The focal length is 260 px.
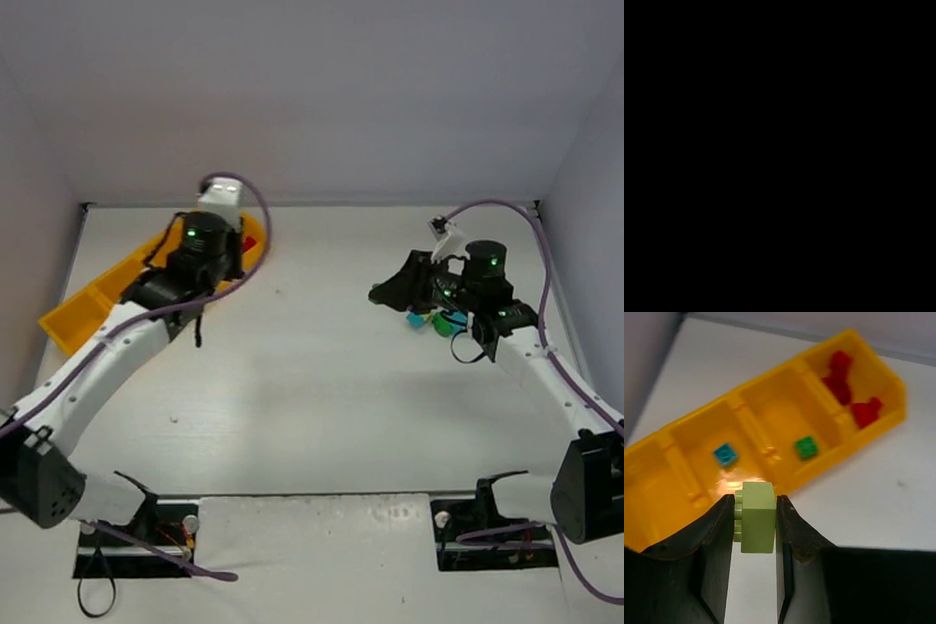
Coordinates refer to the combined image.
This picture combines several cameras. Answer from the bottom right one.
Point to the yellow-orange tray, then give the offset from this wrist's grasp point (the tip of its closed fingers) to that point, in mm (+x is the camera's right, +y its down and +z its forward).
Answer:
(809, 468), offset (61, -19, 249)

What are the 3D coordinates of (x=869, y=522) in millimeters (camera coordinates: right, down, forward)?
(145, 88, 421)

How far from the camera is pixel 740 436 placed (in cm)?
44.9

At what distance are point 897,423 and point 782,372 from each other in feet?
0.70

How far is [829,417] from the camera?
39.6 centimetres

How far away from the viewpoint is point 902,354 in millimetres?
538

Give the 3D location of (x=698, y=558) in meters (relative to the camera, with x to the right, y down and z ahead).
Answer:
(-0.022, 0.024, 0.066)

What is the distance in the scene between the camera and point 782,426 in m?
0.46

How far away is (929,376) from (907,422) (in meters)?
0.12

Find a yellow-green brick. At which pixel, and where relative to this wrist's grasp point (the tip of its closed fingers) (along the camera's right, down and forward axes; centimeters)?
(757,507), offset (0.4, 0.2, -1.5)

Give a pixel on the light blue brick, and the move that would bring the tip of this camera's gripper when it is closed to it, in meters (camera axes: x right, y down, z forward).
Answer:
[725, 454], offset (-0.078, -0.042, 0.280)

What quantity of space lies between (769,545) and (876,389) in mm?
392

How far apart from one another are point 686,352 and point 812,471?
1.193ft

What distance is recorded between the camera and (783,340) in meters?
0.54

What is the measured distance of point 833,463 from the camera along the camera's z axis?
0.42 meters

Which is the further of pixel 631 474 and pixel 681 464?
pixel 631 474

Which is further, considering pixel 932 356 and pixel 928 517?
pixel 932 356

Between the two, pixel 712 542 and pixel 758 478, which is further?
pixel 758 478

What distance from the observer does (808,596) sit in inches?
1.93

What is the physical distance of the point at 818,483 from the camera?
0.44m
